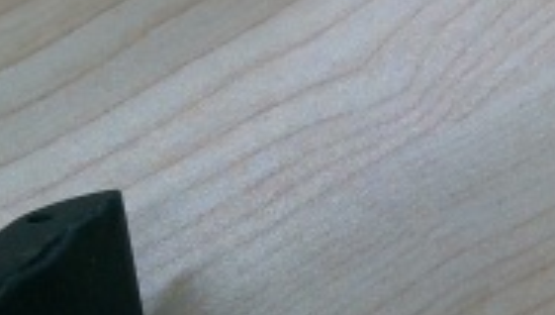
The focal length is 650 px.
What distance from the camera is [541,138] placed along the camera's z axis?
10.8 cm

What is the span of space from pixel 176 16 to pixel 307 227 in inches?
2.00

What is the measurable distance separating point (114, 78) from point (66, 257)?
5.8 cm

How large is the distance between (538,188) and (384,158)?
0.089 feet

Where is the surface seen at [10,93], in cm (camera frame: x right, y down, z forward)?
(-4.7, -1.1, 13.0)

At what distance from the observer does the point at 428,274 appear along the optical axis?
0.100m

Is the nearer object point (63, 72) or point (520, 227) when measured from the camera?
point (520, 227)

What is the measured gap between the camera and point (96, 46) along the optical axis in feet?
0.434

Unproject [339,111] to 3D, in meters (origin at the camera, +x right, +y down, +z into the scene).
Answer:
(0.012, -0.008, 0.117)

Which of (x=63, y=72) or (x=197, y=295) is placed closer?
(x=197, y=295)

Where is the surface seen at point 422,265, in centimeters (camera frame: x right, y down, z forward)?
(2.3, 1.7, 10.1)

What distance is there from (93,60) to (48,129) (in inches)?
0.61

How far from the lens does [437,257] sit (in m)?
0.101

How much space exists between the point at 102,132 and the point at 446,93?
6.1 centimetres

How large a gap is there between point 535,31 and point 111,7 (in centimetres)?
8.1

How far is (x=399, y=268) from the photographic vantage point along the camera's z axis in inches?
4.00

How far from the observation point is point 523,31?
11.9 cm

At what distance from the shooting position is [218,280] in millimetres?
106

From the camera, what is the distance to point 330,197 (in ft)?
0.360

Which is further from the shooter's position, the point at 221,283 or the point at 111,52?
the point at 111,52

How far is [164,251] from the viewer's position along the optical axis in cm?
11.1
